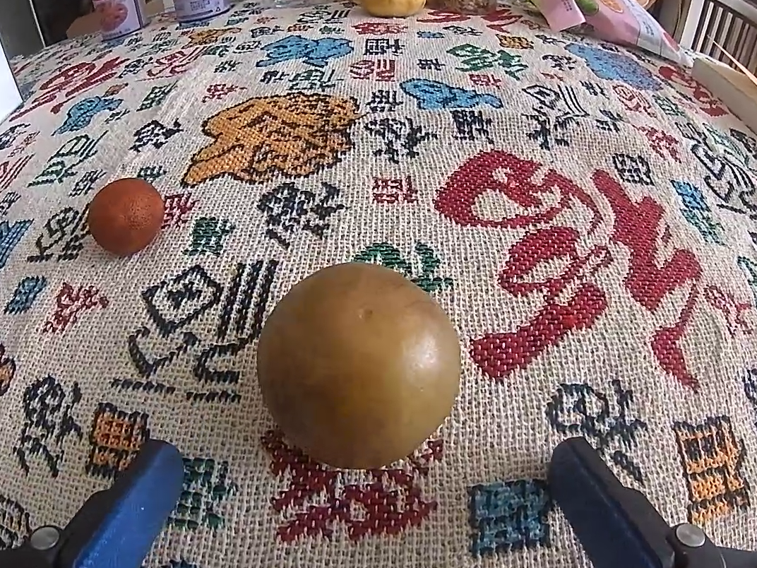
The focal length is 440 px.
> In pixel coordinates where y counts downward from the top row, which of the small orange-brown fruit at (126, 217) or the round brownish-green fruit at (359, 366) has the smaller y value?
The small orange-brown fruit
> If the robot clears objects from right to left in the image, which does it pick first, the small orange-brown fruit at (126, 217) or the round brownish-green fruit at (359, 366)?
The round brownish-green fruit
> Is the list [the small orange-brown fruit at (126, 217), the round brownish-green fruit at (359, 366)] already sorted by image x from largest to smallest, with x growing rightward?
No
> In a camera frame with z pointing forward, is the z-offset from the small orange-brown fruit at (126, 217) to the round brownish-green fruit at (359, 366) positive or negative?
Negative
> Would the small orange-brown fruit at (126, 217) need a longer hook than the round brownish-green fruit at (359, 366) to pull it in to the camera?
Yes
